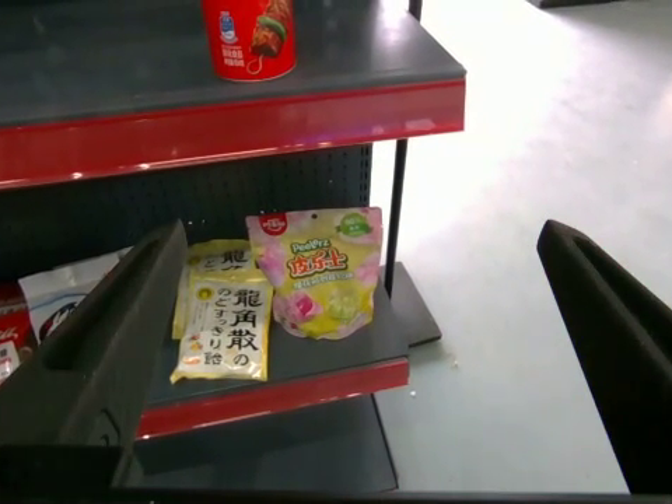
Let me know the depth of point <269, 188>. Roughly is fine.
77 centimetres
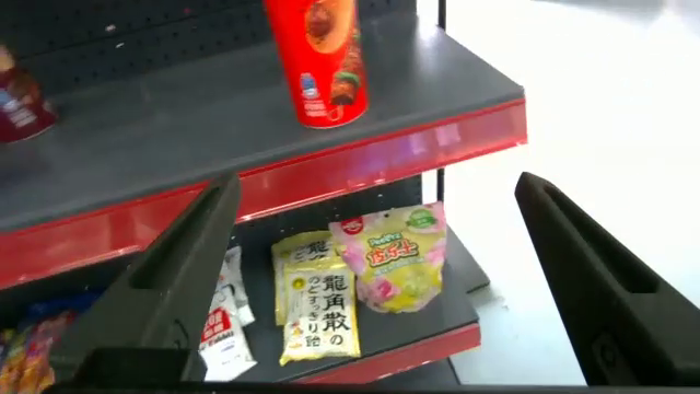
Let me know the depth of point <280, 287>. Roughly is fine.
63 centimetres
